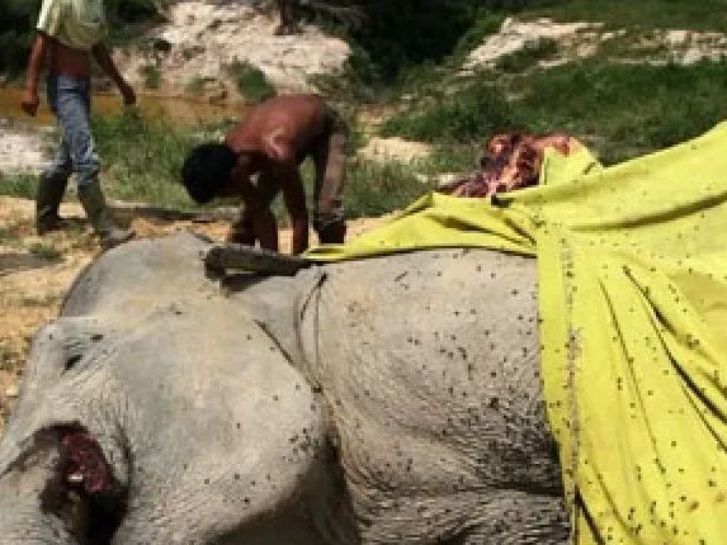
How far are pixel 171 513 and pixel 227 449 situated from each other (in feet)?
0.72

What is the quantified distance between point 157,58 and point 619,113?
14.1m

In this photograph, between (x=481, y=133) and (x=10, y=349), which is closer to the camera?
(x=10, y=349)

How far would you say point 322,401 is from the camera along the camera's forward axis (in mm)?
3578

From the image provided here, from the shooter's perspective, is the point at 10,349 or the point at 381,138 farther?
the point at 381,138

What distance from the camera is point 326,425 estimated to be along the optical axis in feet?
11.4

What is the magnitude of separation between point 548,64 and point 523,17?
4197 mm

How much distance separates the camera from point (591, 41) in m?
26.1

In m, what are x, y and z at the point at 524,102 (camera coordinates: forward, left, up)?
(20.56, -2.51, 2.67)

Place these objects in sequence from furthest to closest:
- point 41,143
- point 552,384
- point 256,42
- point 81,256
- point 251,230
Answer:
point 256,42
point 41,143
point 81,256
point 251,230
point 552,384

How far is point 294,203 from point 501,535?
271 centimetres

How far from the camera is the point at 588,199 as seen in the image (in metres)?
3.99

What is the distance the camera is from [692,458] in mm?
3194

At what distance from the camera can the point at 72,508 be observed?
325 cm

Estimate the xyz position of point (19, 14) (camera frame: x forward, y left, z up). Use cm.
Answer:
(3016, 811, 610)

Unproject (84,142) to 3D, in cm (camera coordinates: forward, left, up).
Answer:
(796, 173, 81)

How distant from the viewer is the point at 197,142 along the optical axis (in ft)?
41.4

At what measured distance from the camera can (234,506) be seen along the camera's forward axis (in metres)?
3.24

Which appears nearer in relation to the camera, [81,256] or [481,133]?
[81,256]

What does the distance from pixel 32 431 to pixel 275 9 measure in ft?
92.5

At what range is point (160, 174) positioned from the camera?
10902mm

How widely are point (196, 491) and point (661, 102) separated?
50.8 feet

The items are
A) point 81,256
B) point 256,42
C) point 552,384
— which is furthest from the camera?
point 256,42
